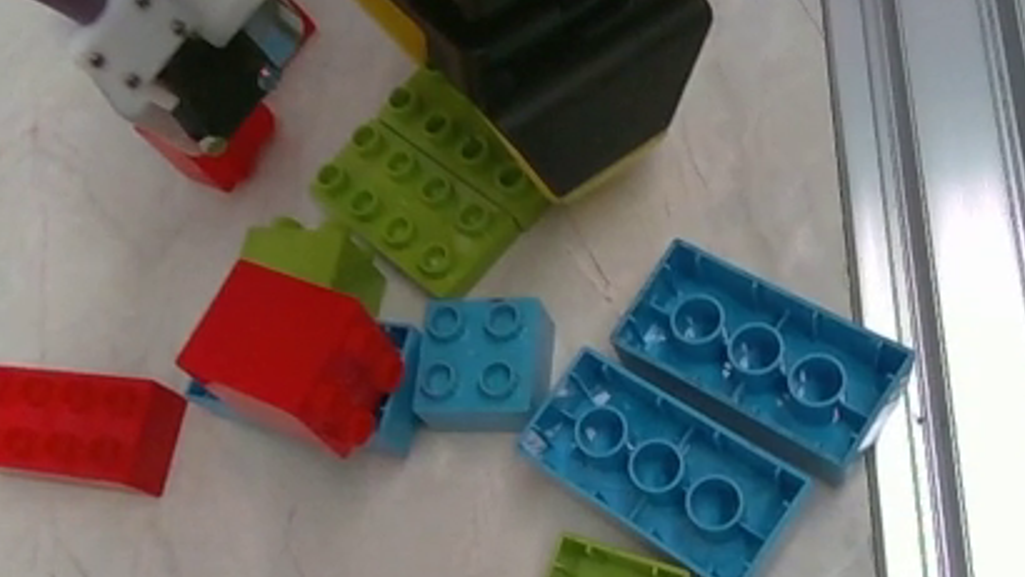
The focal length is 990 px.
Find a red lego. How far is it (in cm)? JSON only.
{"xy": [91, 428], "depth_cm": 28.7}
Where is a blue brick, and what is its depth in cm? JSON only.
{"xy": [691, 488], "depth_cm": 22.5}
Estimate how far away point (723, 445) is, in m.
0.230
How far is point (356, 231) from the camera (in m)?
0.298
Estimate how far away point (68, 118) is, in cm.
36.1
